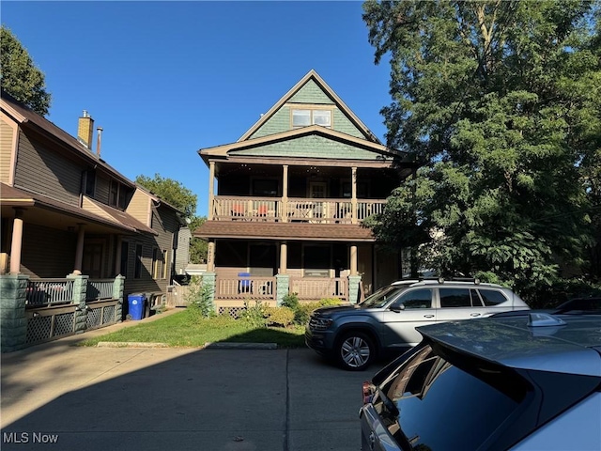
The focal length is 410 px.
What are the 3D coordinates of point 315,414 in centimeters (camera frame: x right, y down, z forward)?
(19, 252, 549)

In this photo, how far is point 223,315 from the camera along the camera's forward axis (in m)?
14.9

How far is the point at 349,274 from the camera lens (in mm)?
16172

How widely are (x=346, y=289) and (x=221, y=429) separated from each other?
35.7ft

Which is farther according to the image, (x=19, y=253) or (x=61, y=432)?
(x=19, y=253)

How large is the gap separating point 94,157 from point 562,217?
55.5 ft

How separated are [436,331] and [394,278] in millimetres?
16326

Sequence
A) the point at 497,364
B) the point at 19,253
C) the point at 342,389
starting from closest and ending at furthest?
the point at 497,364, the point at 342,389, the point at 19,253

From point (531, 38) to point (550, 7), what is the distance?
104cm

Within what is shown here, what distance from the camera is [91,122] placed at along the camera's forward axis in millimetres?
20438

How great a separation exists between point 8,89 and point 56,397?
2587 cm

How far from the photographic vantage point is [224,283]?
51.3 feet

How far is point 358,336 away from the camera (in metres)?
8.15

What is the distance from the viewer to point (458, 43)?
15039 millimetres

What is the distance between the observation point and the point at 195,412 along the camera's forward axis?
5555 millimetres

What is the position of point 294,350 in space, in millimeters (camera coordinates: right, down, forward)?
(-151, 3095, 10156)

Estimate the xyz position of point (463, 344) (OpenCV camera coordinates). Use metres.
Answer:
(0.78, 0.57, 1.97)

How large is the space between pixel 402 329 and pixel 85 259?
15.0 meters

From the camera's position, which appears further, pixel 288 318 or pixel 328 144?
pixel 328 144

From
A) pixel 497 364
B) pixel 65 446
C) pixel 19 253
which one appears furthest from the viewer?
pixel 19 253

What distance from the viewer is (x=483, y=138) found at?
12.0 metres

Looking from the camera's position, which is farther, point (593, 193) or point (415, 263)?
point (593, 193)

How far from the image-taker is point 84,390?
656cm
